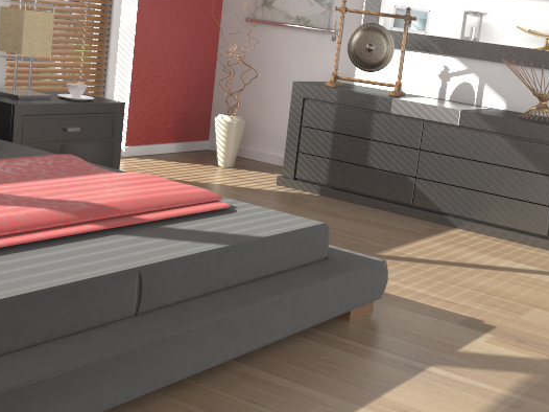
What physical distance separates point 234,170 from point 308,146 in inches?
24.5

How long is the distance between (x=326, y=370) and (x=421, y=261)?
1.43 meters

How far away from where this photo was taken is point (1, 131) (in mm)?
4377

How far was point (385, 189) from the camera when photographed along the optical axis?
4994 mm

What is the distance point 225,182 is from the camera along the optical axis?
17.4ft

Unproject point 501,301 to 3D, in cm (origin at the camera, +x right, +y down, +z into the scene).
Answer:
(88, 37, 353)

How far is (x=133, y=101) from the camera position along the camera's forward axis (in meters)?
5.71

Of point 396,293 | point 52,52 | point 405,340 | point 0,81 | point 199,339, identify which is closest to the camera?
point 199,339

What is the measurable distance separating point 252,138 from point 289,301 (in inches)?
139

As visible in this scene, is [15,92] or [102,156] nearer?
[15,92]

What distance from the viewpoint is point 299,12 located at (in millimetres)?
5831

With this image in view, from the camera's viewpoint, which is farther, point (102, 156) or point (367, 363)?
point (102, 156)

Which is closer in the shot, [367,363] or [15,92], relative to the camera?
[367,363]

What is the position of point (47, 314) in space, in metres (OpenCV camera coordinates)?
(-0.51, 0.24, 2.16)

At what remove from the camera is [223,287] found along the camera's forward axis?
8.88ft

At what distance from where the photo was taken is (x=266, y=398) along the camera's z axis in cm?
244

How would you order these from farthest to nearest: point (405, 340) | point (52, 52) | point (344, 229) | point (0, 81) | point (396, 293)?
point (52, 52) → point (0, 81) → point (344, 229) → point (396, 293) → point (405, 340)

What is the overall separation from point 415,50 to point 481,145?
100 cm

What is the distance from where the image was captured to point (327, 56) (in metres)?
5.77

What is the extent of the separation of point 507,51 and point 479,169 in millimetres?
825

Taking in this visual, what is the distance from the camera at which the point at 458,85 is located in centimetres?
528

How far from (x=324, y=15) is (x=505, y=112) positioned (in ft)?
4.67

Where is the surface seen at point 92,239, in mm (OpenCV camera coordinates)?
(-498, 92, 2603)
